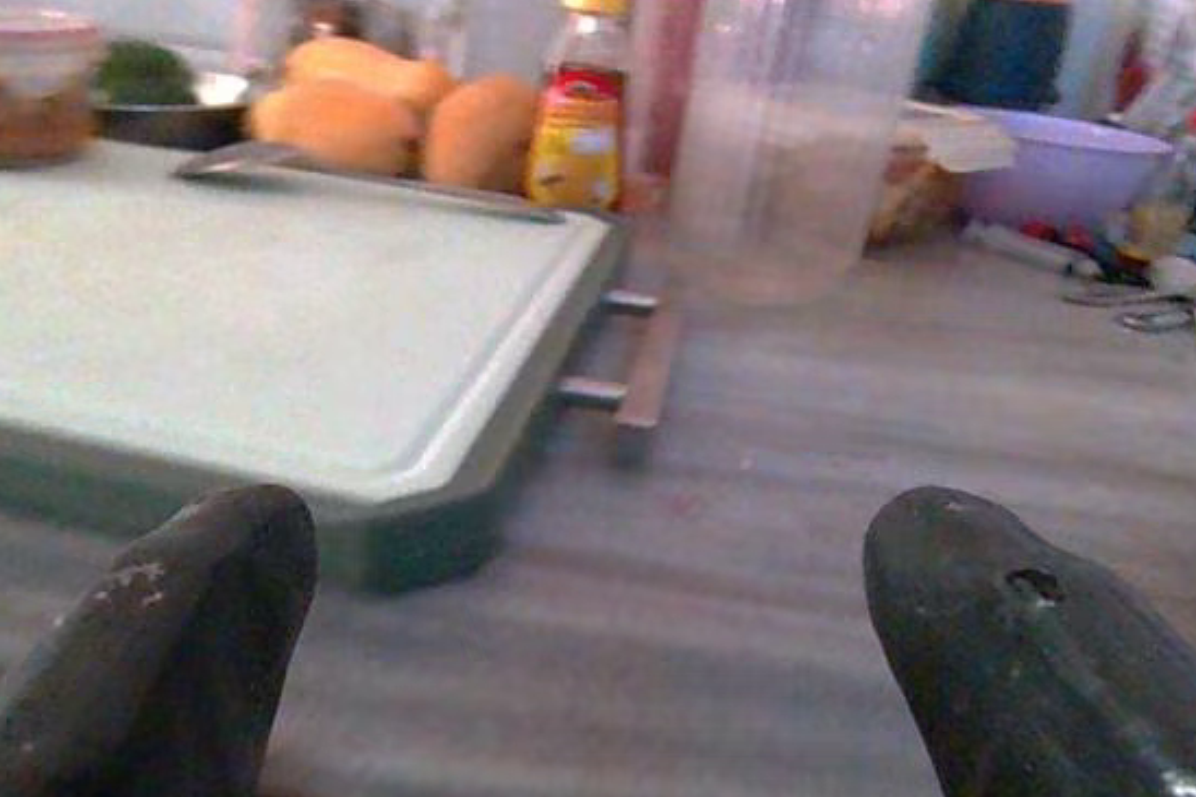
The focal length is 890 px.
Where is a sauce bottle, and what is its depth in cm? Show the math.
Position in the image: (577, 147)
Edge pixels: (546, 83), (625, 87)
Size in the image = sqrt((625 - 546)**2 + (87 - 83)**2) = 79 px
Physical size ~ 3.8 cm
Distance from the camera = focal length * physical size / size in the image = 890 * 3.8 / 79 = 42.8 cm
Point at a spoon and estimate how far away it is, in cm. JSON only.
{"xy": [247, 153], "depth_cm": 41.9}
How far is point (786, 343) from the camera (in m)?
0.347
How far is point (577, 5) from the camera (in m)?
0.416
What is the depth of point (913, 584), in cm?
8.9
